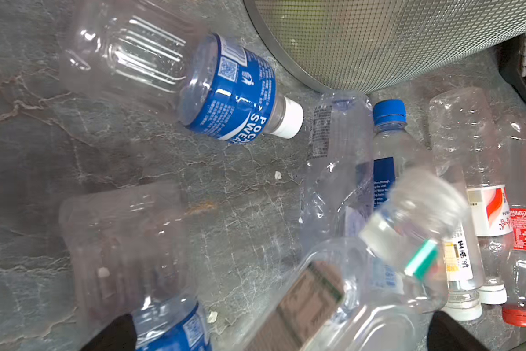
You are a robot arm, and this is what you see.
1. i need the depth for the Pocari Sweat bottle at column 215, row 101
18.2 centimeters.
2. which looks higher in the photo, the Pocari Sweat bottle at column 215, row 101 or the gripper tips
The Pocari Sweat bottle at column 215, row 101.
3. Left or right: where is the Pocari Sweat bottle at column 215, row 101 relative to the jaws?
Left.
